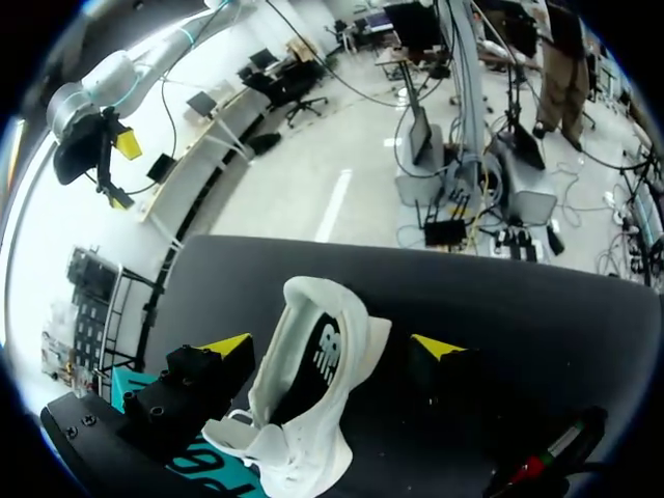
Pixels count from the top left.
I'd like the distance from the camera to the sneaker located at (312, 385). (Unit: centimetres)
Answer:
20 cm
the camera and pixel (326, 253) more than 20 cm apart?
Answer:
yes
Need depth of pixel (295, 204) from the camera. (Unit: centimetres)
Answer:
167 cm
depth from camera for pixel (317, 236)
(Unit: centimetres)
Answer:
141 cm
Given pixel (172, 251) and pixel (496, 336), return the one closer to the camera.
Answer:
pixel (496, 336)
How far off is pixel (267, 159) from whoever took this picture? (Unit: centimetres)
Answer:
229 cm
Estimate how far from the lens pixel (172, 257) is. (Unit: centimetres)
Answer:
234 cm
